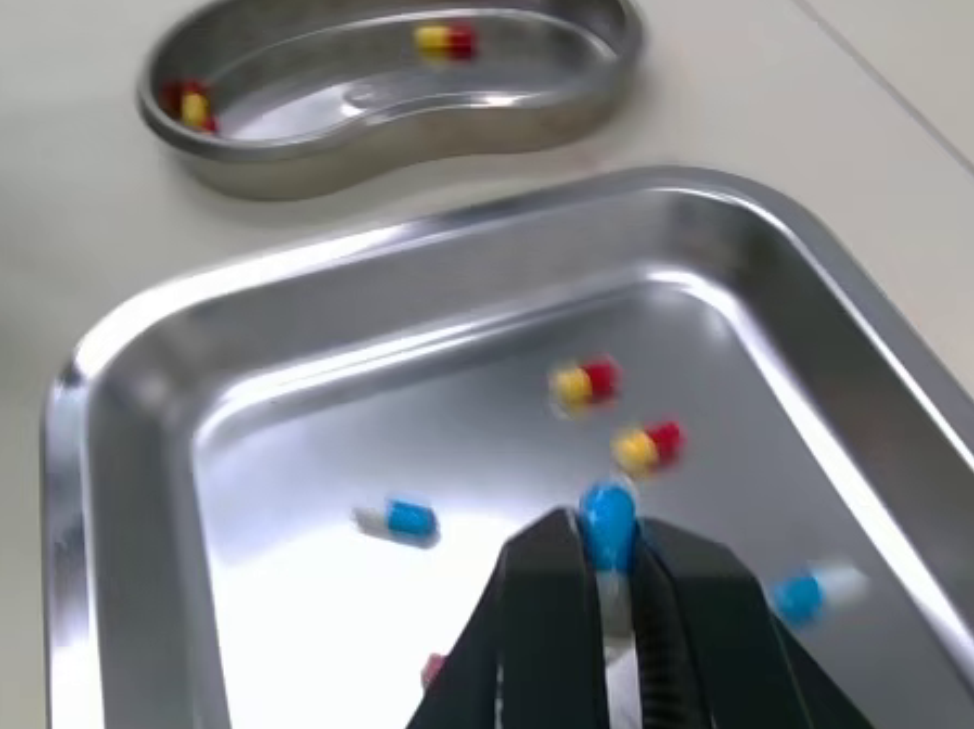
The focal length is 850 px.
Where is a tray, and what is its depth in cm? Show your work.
Position in the image: (326, 94)
Edges: (143, 117), (639, 16)
Span in pixels = √((639 - 143)² + (117 - 16)²) = 506 px
True span ≈ 17.8 cm
Distance = focal length × true span / span in pixels = 850 × 17.8 / 506 = 29.9 cm
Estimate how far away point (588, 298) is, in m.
0.261
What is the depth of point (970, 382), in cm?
24.5
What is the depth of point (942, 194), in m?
0.291
